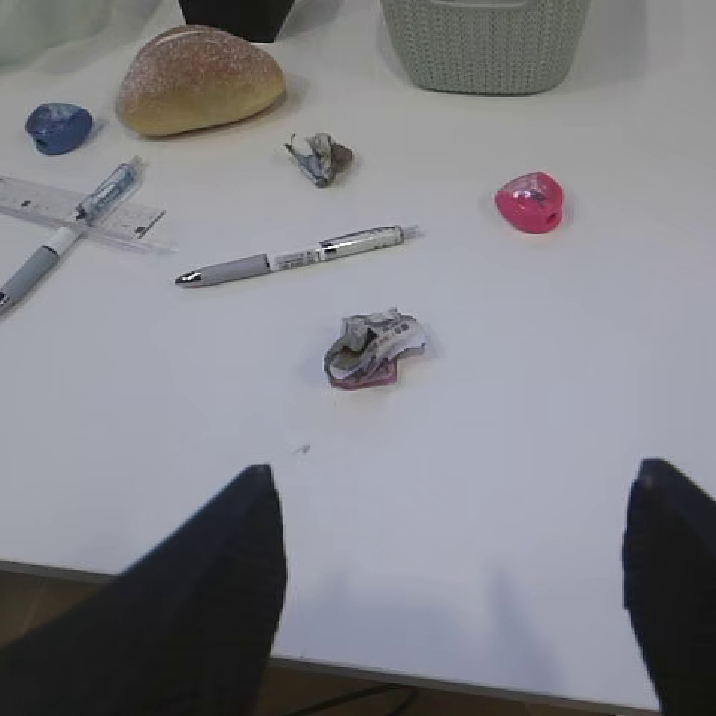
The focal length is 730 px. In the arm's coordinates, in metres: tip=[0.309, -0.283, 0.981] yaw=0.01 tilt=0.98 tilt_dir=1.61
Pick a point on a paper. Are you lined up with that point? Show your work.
Paper: at (361, 358)
Spot straight below the gripper: (463, 665)
Offset right in the picture ≈ -0.050 m
Offset up in the picture ≈ 0.145 m
Picture right, in the arm's axes = (cos(yaw), sin(yaw)) = (cos(0.01), sin(0.01)) = (1.000, 0.010)
Picture up, in the arm's axes = (-sin(yaw), cos(yaw)) = (-0.010, 1.000)
Move = offset right × picture right + offset up × picture up = -0.050 × (1.000, 0.010) + 0.145 × (-0.010, 1.000) = (-0.051, 0.144) m
Target = tip + move = (0.309, -0.283) + (-0.051, 0.144) = (0.258, -0.139) m
Distance to move = √((-0.051)² + 0.144²) = 0.153 m
Lined up (within 0.02 m)? 0.153 ≥ 0.02, so no
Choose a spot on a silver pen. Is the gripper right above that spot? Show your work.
Silver pen: at (382, 237)
Spot straight below the gripper: (463, 665)
Offset right in the picture ≈ -0.045 m
Offset up in the picture ≈ 0.245 m
Picture right, in the arm's axes = (cos(yaw), sin(yaw)) = (cos(0.01), sin(0.01)) = (1.000, 0.010)
Picture up, in the arm's axes = (-sin(yaw), cos(yaw)) = (-0.010, 1.000)
Move = offset right × picture right + offset up × picture up = -0.045 × (1.000, 0.010) + 0.245 × (-0.010, 1.000) = (-0.047, 0.245) m
Target = tip + move = (0.309, -0.283) + (-0.047, 0.245) = (0.262, -0.038) m
Distance to move = √((-0.047)² + 0.245²) = 0.249 m
Lined up (within 0.02 m)? 0.249 ≥ 0.02, so no
